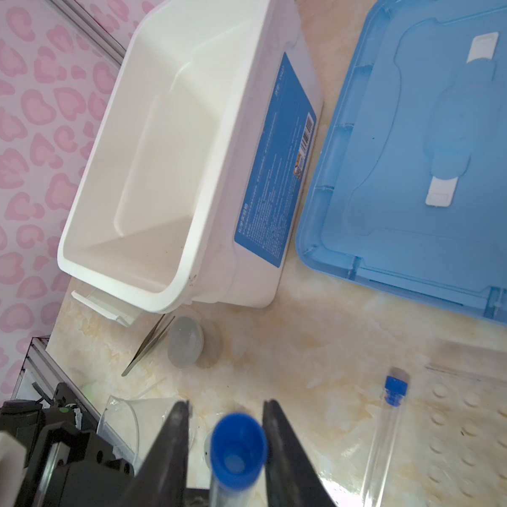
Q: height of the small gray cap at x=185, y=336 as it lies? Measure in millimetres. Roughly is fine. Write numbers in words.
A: eighteen millimetres
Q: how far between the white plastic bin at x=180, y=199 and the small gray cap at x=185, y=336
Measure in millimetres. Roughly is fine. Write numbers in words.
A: one hundred ninety-nine millimetres
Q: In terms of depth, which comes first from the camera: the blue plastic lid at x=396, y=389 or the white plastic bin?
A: the blue plastic lid
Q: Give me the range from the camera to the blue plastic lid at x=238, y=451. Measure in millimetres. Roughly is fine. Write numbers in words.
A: eighty millimetres
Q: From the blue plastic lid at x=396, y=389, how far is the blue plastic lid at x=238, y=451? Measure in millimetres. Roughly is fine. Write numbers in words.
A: two hundred seventeen millimetres
